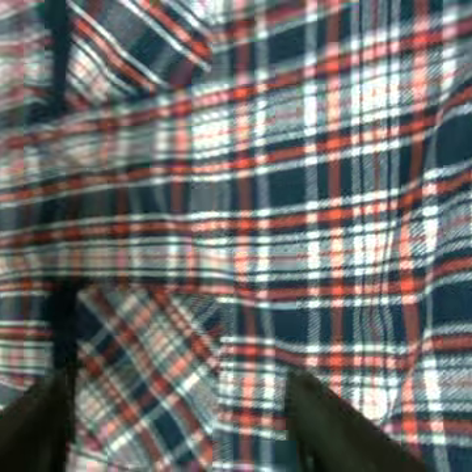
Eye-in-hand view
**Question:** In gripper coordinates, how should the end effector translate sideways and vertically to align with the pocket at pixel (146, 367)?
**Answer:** 2.7 cm to the left, 11.7 cm down

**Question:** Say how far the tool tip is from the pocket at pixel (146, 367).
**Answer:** 18.2 cm

